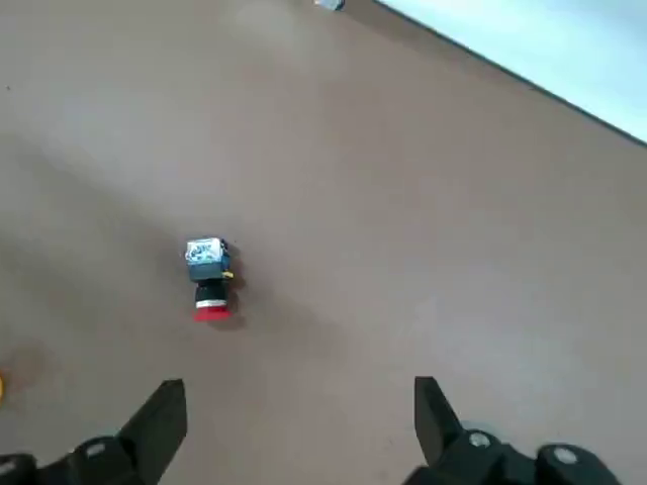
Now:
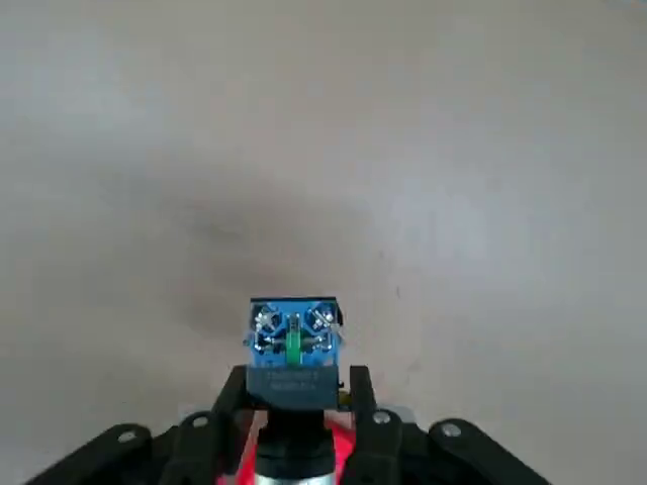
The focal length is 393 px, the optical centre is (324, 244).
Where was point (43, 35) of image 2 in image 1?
[327, 233]
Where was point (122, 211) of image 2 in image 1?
[356, 389]
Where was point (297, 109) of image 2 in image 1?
[522, 339]
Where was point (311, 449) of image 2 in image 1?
moved
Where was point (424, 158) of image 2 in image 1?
[624, 405]
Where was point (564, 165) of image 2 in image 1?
out of view
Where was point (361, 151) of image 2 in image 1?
[570, 385]
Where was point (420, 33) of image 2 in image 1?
[630, 304]
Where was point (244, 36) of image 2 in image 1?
[488, 272]
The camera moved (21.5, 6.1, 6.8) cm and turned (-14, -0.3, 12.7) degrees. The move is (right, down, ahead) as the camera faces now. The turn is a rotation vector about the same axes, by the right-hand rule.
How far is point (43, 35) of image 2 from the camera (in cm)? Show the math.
In image 1: (327, 233)
Lens distortion: small
Without the rotation = (327, 233) rotated by (14, 0.3, -12.7) degrees = (316, 134)
Shift in x = 316 − 43 = 273 px
Pixels from centre = 316 − 324 = -8 px
Depth = (focal length × move right − pixels from centre × move ahead) / shift = (393 × 21.5 − (-8) × 6.8) / 273 = (8449.5 − (-54.4)) / 273 = 8503.9 / 273 = 31.1 cm
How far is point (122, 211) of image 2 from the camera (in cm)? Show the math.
In image 1: (356, 389)
Lens distortion: small
Without the rotation = (356, 389) rotated by (14, 0.3, -12.7) degrees = (375, 278)
Shift in x = 375 − 122 = 253 px
Pixels from centre = 375 − 324 = 51 px
Depth = (focal length × move right − pixels from centre × move ahead) / shift = (393 × 21.5 − 51 × 6.8) / 253 = (8449.5 − 346.8) / 253 = 8102.7 / 253 = 32.0 cm
